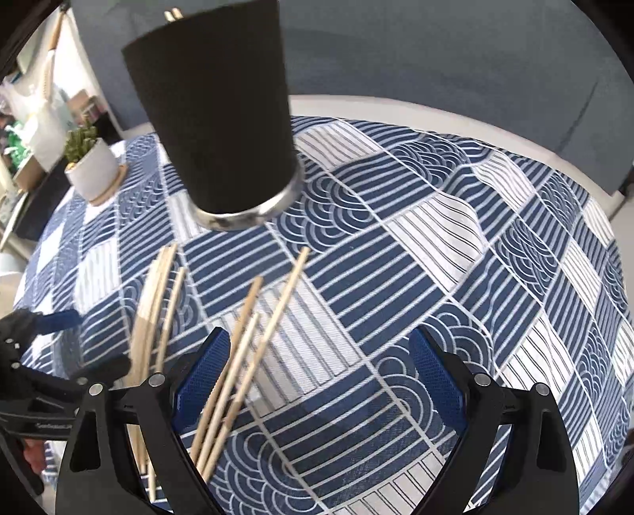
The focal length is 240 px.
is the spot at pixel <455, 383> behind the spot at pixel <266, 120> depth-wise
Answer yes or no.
no
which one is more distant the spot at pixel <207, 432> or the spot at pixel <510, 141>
the spot at pixel <510, 141>
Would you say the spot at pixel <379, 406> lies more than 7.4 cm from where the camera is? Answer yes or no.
yes
